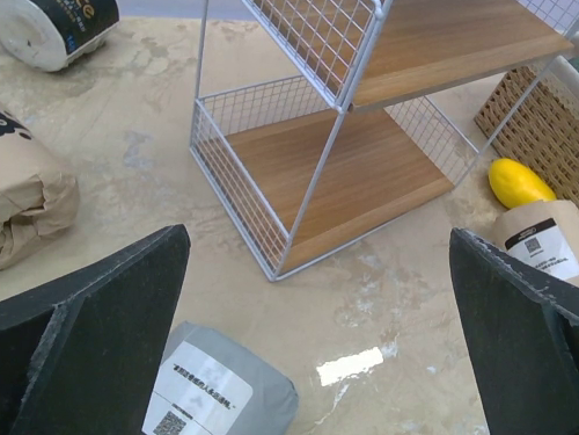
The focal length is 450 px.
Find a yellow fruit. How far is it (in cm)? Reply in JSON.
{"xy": [515, 185], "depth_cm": 61.3}
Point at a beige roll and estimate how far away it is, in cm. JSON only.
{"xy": [22, 196], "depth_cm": 35.0}
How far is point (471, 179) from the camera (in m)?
0.66
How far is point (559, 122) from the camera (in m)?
0.62
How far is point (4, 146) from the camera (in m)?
0.36
